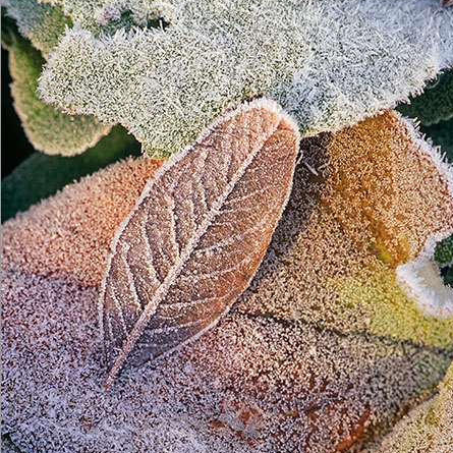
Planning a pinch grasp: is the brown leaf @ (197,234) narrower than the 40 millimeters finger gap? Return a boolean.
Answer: true
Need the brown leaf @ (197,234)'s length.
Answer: It's about 67 millimeters long.
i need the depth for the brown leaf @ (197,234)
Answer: It's about 229 millimeters away.
